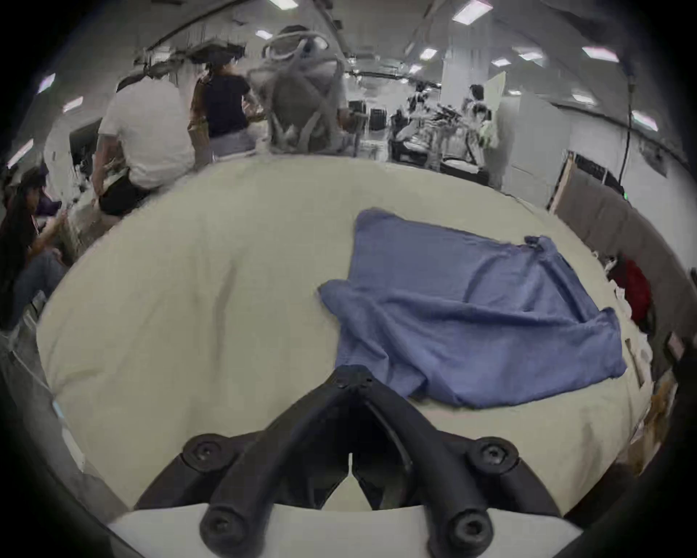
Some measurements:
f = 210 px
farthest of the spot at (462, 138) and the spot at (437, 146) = The spot at (437, 146).
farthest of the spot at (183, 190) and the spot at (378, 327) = The spot at (183, 190).
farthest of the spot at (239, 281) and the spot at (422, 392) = The spot at (239, 281).
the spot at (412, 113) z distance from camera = 2520mm.
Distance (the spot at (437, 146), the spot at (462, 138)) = 783mm.
